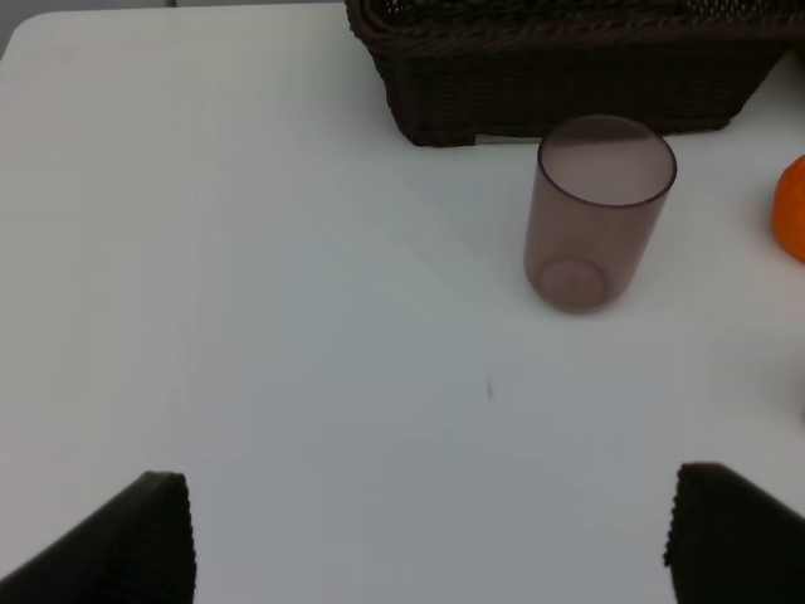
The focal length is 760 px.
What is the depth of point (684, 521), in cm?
11.2
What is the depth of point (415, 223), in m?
0.502
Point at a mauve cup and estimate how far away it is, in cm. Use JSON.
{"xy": [599, 213], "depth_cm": 37.5}
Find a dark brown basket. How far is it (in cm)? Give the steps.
Location: (566, 88)
Edges: (379, 73), (767, 73)
Size in pixels = 767 - 379 = 388 px
True size ≈ 24.4 cm
Distance = focal length · true size / size in pixels = 760 · 24.4 / 388 = 47.8 cm
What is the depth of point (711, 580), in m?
0.105
